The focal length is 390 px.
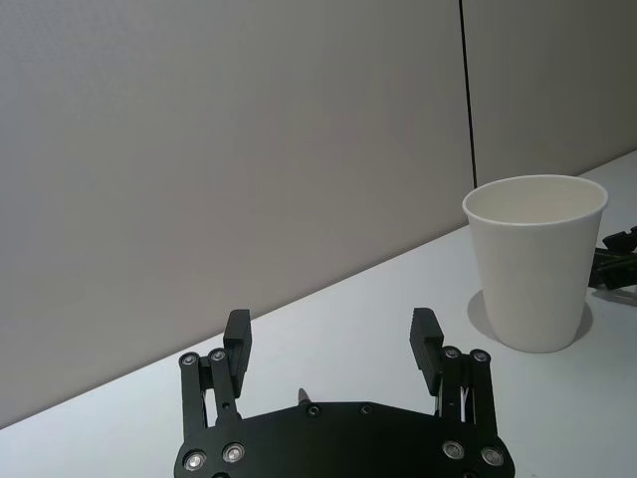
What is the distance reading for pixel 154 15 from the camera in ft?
0.99

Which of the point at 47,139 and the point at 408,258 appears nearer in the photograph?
the point at 47,139

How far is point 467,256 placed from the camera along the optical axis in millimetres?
430

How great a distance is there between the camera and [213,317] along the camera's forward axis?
40.9 cm

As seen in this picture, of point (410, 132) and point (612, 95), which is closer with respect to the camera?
point (410, 132)

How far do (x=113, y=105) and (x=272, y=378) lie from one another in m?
0.26

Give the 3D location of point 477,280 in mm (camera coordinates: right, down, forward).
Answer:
(158, 39, 386)

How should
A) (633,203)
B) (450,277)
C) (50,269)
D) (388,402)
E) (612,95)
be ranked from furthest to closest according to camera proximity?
(612,95) → (633,203) → (450,277) → (50,269) → (388,402)

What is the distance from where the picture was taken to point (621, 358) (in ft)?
0.88

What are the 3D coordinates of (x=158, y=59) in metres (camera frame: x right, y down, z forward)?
(-0.128, -0.146, 0.313)

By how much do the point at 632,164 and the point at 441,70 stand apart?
330mm

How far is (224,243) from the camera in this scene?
1.271 ft

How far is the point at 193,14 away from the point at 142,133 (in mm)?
105

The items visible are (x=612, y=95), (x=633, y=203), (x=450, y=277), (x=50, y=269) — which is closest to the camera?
(x=50, y=269)

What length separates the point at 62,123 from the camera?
0.30m

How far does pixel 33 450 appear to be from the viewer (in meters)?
0.32

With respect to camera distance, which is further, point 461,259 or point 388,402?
point 461,259

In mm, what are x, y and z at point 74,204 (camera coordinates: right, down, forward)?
(-202, -30, 323)

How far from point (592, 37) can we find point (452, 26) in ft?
0.71

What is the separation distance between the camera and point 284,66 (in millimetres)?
354

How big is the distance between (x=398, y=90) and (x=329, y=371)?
288 millimetres

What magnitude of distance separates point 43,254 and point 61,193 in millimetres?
55

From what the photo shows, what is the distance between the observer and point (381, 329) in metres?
0.36
